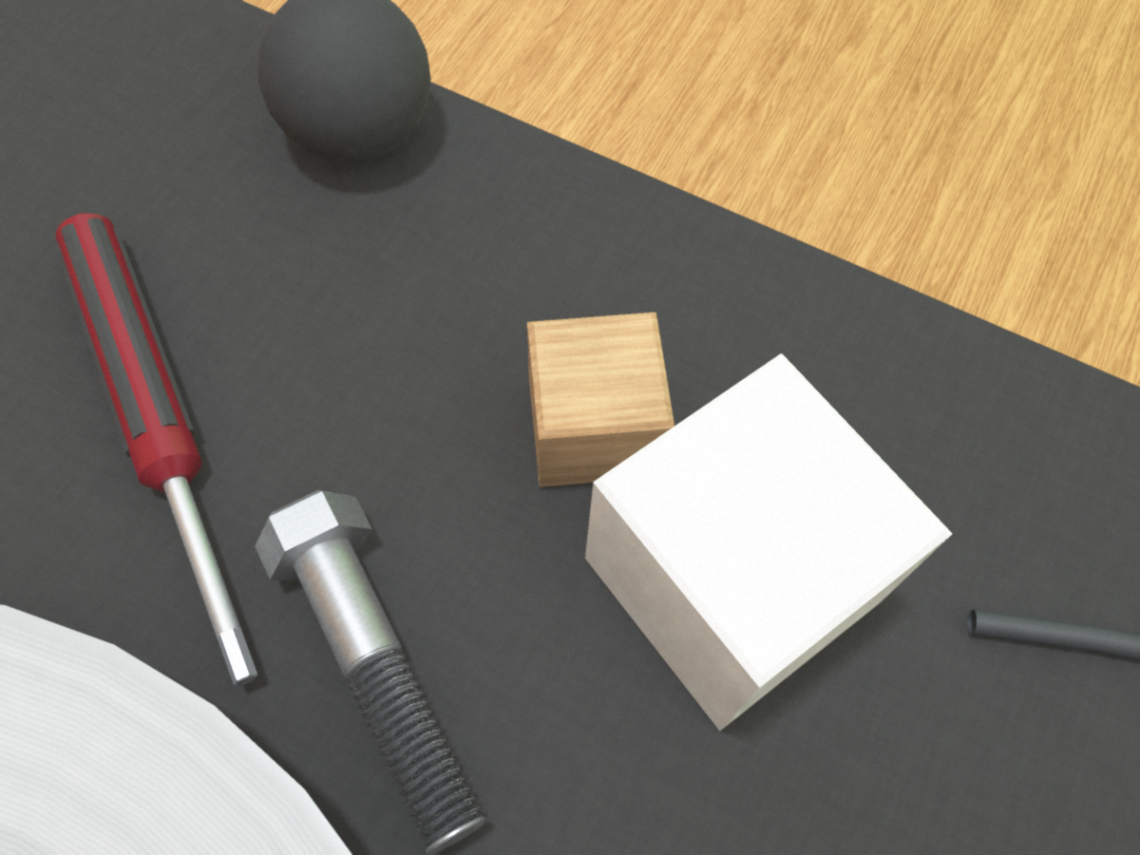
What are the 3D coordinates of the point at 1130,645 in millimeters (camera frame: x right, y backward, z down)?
(110, -201, 43)

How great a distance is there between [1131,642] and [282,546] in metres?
0.166

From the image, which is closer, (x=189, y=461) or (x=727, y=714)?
(x=727, y=714)

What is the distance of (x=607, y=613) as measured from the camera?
0.677 feet

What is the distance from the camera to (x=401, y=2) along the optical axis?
132.2 cm

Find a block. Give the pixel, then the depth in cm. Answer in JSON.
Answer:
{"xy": [754, 537], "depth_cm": 16.9}

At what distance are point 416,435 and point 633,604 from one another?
0.061m

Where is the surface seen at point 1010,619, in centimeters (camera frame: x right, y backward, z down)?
(8.7, -20.2, 3.8)

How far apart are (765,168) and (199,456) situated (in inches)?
43.15

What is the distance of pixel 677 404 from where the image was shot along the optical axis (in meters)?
0.227

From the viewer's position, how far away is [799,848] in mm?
188

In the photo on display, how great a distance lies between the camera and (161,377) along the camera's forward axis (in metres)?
0.216

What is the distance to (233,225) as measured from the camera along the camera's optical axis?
24.6 centimetres

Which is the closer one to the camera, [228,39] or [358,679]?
[358,679]

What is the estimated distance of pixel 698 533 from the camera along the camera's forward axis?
0.169 metres

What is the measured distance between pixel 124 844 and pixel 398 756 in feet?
0.156

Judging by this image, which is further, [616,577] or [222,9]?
[222,9]

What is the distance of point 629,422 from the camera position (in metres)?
0.196

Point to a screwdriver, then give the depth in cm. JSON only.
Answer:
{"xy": [145, 403], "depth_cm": 21.0}
